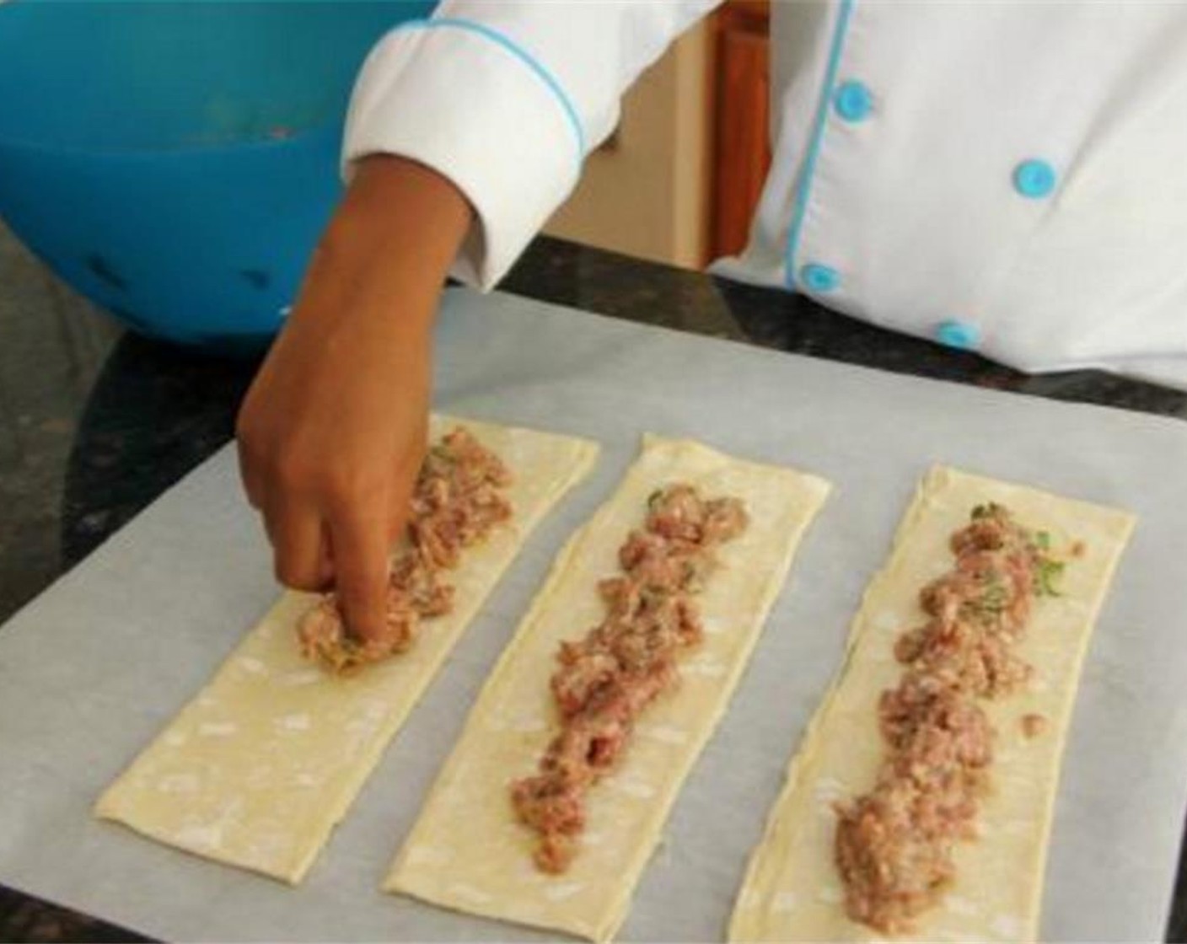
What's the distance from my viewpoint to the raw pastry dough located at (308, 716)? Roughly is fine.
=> 33 inches
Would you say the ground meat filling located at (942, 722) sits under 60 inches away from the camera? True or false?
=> True
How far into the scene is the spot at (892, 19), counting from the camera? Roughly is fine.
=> 36 inches
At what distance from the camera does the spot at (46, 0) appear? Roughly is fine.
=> 39 inches
